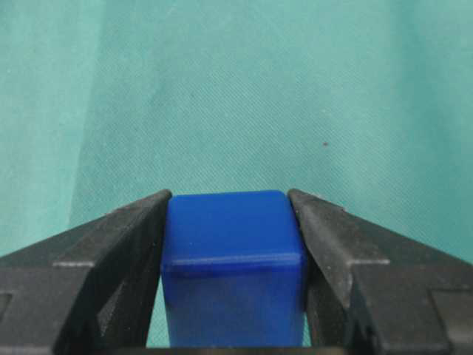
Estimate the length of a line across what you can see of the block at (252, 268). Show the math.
True size ≈ 3.5 cm
Endpoints: (161, 269), (305, 268)
Size in pixels = √((305 - 161)² + (269 - 268)²) = 144 px
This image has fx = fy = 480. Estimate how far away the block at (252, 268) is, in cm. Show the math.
Depth = focal length · true size / size in pixels = 480 · 3.5 / 144 = 11.7 cm
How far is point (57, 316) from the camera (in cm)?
7.8
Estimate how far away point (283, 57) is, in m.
0.244
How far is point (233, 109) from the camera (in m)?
0.236
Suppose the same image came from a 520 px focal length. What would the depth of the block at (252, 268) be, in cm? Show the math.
Depth = focal length · true size / size in pixels = 520 · 3.5 / 144 = 12.6 cm
